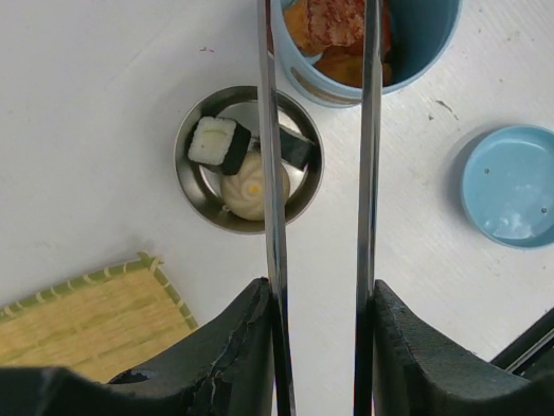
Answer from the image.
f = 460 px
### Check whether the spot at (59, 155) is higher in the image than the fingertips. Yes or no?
yes

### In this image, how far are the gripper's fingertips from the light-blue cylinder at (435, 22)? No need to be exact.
about 22 centimetres

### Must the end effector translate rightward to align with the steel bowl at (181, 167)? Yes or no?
no

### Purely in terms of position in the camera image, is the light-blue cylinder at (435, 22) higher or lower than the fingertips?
higher

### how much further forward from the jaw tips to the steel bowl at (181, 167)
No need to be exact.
about 21 centimetres

